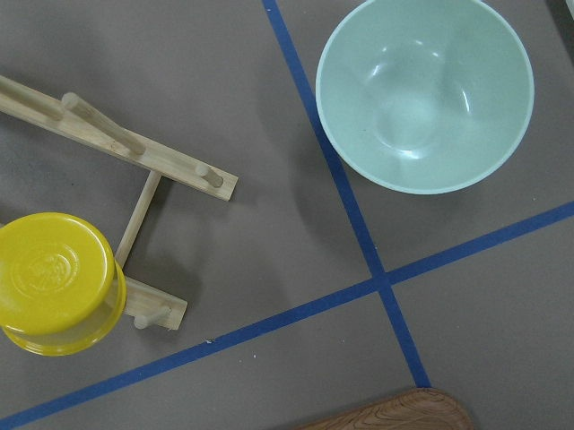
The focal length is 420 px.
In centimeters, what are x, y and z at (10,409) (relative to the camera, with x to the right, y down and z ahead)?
(-21.2, 14.8, 31.6)

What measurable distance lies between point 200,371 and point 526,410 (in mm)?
236

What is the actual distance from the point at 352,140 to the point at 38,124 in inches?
8.44

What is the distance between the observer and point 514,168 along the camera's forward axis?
30.5cm

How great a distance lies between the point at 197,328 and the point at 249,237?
7.8 cm

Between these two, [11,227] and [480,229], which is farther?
[480,229]

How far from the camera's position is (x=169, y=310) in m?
0.293

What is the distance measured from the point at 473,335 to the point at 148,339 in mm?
239

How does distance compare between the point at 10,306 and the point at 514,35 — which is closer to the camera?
the point at 10,306

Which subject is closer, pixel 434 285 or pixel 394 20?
pixel 394 20

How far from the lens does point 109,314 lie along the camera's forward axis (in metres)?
0.262

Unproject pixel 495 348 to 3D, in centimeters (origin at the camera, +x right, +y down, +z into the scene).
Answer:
(15.0, 9.5, 29.9)

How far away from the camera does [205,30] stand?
12.90 inches

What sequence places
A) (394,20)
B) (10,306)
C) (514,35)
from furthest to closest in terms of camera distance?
(394,20) → (514,35) → (10,306)

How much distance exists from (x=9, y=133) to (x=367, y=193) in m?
0.288

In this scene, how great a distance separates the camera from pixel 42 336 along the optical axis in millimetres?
212

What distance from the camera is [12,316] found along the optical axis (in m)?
0.204

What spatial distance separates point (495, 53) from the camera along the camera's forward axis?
266 mm

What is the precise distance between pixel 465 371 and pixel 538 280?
84 mm

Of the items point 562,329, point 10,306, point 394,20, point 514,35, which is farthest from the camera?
point 562,329

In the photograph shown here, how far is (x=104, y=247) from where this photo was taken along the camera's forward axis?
0.754ft

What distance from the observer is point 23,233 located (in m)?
0.220

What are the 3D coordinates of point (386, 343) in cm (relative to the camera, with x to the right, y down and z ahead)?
(7.2, 9.3, 30.4)
